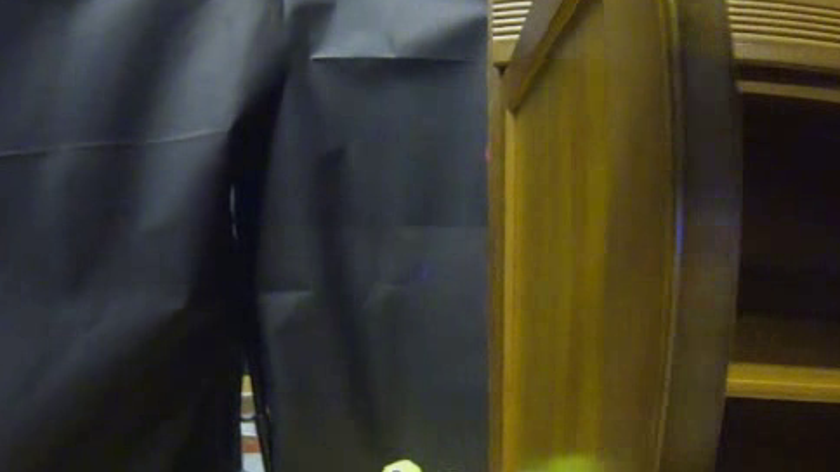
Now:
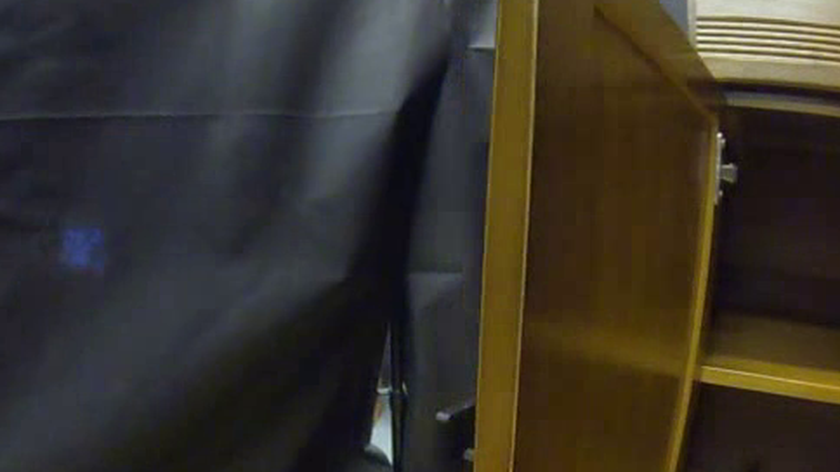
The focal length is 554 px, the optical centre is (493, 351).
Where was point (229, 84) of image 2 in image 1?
[61, 117]
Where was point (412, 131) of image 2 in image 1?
[249, 148]
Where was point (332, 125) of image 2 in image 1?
[164, 151]
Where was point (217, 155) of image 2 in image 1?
[50, 190]
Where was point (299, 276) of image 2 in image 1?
[137, 307]
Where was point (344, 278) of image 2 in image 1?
[183, 305]
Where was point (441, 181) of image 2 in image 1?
[281, 197]
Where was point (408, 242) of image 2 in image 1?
[253, 262]
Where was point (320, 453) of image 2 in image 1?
out of view
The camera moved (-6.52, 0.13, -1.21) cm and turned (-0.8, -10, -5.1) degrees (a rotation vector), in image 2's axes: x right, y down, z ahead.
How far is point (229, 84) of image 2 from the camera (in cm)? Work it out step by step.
Match in image 1: (61, 117)
Lens distortion: too large to triangulate
Depth by eye ~ 44.1 cm
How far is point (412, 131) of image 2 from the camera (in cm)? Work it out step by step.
Match in image 1: (249, 148)
Lens distortion: too large to triangulate
Depth by eye ~ 61.7 cm
